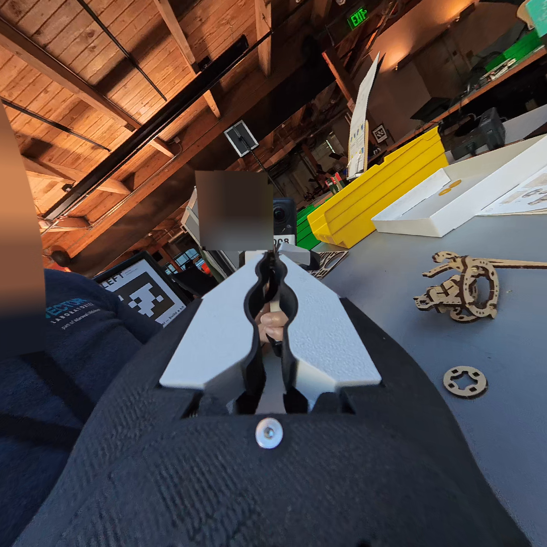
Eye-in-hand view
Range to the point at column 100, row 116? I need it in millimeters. 3167
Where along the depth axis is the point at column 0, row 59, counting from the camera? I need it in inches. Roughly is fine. 80
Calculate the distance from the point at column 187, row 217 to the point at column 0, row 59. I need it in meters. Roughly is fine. 2.93
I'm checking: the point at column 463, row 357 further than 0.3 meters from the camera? No
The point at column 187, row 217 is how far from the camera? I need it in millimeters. 866
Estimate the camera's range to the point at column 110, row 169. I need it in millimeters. 3500
